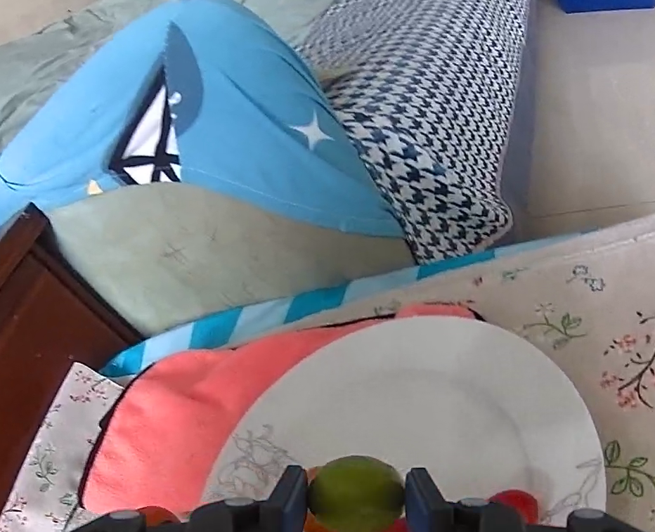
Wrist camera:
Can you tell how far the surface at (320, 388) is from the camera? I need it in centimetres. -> approximately 28.3 centimetres
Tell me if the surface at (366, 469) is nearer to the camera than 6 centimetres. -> no
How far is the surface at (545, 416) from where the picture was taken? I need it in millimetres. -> approximately 201 millimetres
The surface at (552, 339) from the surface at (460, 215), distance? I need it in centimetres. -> approximately 24.7 centimetres
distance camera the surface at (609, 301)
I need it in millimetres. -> approximately 245 millimetres
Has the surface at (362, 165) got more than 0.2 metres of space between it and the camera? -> yes
